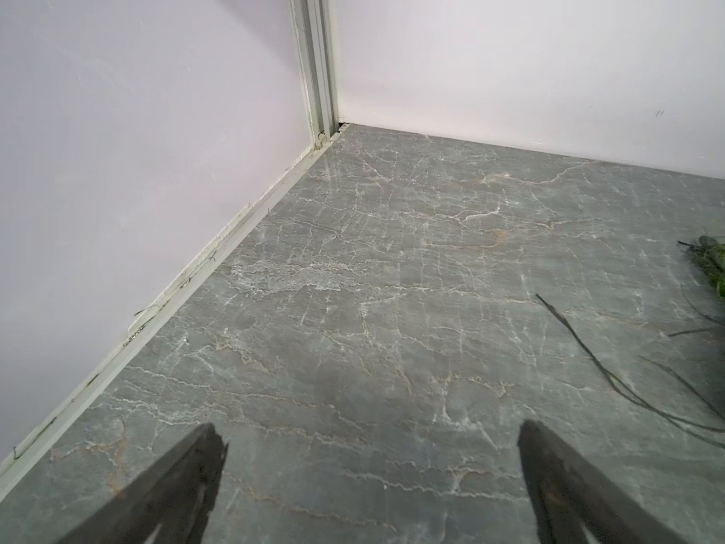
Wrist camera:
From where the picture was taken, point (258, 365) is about 20 centimeters away.
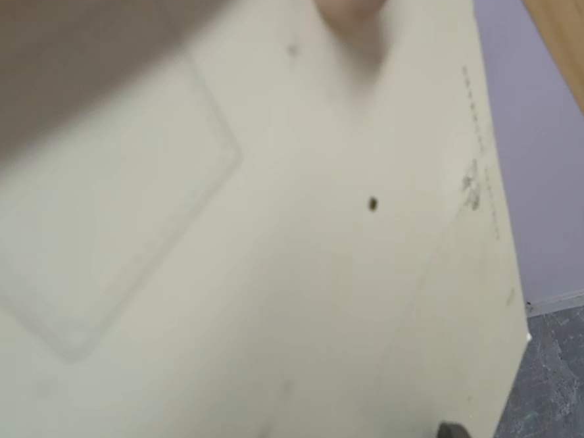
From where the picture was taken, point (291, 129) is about 6 centimeters away.
